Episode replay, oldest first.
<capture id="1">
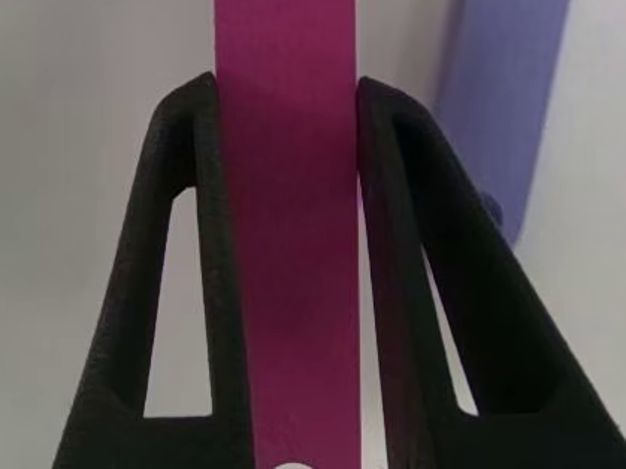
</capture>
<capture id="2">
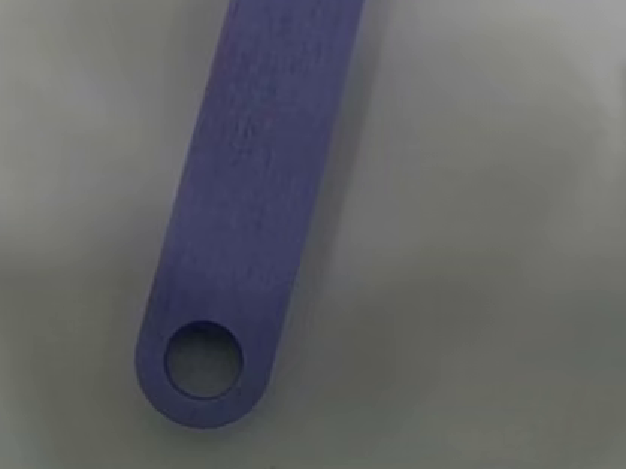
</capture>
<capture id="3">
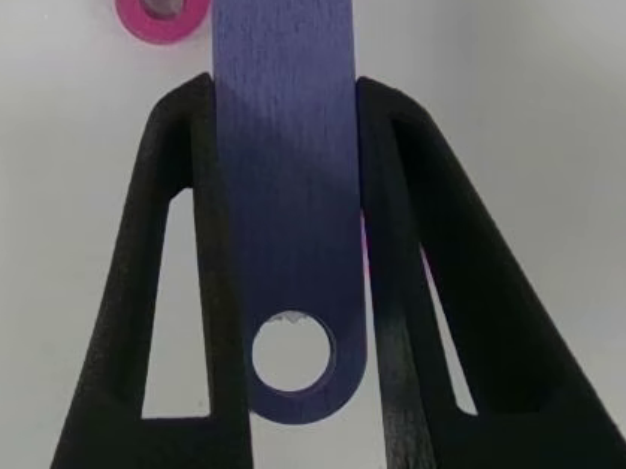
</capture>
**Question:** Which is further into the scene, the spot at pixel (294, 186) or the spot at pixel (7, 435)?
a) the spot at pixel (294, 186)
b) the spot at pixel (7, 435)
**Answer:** b

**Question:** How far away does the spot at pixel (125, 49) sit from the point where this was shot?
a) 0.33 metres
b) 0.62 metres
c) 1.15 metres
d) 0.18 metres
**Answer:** d

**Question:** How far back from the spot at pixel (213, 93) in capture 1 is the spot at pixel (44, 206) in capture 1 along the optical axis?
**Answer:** 0.05 metres.

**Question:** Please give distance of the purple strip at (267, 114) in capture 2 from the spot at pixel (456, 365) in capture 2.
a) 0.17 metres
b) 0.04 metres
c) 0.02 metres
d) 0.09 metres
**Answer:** b

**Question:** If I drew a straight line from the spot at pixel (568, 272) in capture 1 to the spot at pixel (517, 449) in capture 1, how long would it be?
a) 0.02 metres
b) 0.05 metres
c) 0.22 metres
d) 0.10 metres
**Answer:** d

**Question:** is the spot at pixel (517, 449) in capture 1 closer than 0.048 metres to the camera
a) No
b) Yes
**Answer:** a

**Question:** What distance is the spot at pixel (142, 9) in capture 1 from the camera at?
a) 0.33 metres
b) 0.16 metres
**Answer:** b

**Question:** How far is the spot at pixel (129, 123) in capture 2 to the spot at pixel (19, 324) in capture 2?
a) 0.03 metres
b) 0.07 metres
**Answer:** a

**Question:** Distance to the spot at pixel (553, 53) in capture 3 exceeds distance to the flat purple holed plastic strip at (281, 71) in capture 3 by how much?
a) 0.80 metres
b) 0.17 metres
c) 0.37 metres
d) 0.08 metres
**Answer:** d

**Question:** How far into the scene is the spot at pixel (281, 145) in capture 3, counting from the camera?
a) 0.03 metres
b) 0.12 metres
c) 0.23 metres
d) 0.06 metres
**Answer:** b

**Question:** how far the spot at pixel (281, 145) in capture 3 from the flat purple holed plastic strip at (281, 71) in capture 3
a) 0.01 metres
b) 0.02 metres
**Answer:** a

